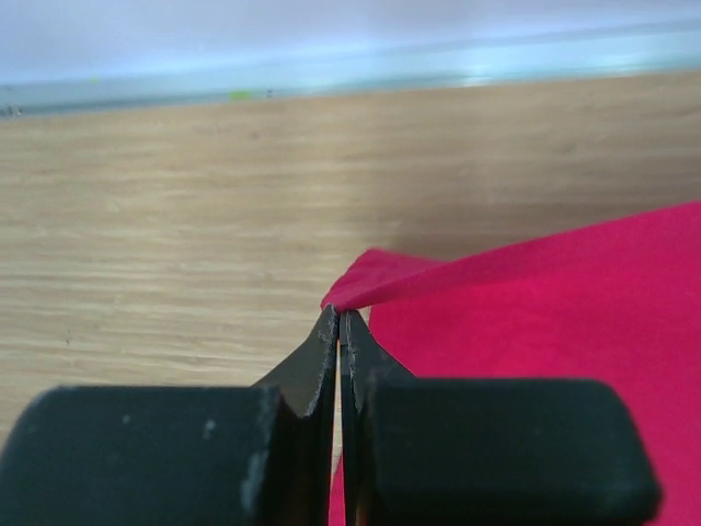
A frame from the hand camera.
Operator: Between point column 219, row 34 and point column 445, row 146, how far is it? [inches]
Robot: 7.6 in.
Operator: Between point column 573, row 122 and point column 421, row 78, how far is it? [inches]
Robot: 4.4 in.
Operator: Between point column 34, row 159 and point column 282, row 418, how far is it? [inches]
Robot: 18.5 in.
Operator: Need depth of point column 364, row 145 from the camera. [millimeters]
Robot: 324 mm.
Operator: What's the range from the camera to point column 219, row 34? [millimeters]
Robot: 327 mm.
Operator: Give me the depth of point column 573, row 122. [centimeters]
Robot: 29.1 cm.
